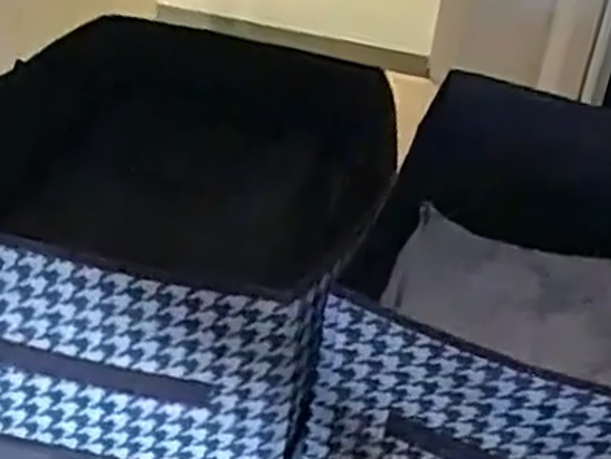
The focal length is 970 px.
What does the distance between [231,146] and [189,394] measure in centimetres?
31.3

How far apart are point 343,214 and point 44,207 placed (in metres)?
0.295

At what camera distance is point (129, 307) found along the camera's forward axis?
2.273 ft

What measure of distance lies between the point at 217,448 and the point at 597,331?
0.385 m

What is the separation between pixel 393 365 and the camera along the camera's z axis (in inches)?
26.57

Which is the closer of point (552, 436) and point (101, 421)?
point (552, 436)

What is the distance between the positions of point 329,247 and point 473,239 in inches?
7.18

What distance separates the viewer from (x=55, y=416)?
0.767 metres

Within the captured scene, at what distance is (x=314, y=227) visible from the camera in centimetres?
94.1

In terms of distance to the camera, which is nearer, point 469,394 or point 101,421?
point 469,394

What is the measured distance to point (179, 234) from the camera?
0.976 metres

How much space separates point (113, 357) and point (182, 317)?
7.1 cm

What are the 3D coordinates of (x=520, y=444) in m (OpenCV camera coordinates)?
(0.148, 0.148, 0.667)

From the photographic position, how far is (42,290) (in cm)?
70.2

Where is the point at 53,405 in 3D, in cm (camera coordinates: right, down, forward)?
(-18.9, 13.2, 75.9)

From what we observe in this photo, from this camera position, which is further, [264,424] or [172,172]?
[172,172]

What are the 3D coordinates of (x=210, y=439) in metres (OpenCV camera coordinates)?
(-0.071, 0.158, 0.752)

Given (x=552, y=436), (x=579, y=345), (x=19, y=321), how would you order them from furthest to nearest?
(x=579, y=345) → (x=19, y=321) → (x=552, y=436)

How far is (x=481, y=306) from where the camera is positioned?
0.950m

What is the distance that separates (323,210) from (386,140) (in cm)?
9.2

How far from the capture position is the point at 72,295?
69.9cm

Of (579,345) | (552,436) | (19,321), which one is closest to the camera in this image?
(552,436)

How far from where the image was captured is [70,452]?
782 mm
